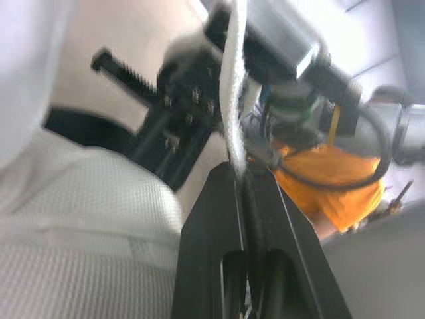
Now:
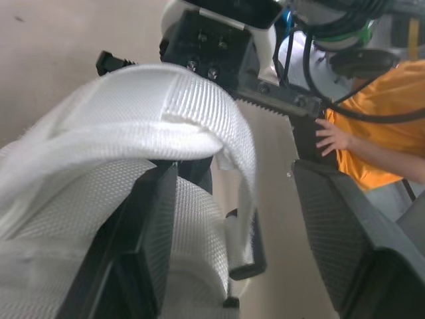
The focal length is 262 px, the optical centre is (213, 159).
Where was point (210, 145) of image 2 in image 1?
moved
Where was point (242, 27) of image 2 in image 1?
[245, 82]
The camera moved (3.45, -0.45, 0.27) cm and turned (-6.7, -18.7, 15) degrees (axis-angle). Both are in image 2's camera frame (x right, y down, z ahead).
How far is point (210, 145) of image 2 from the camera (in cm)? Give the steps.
Match in image 1: it moved, so can't triangulate
Depth ~ 7.8 cm
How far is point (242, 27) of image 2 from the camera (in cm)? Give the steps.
Match in image 1: (245, 82)
Lens distortion: small
Corrected for the turn = (245, 82) rotated by (6.7, 18.7, -15) degrees = (312, 20)
Shift in x = 312 - 242 = 70 px
Pixels from centre = 312 - 213 = 99 px
Depth = (focal length * move right - pixels from centre * move ahead) / shift = (262 * 3.45 - 99 * 0.27) / 70 = (903.9 - 26.73) / 70 = 877.17 / 70 = 12.5 cm
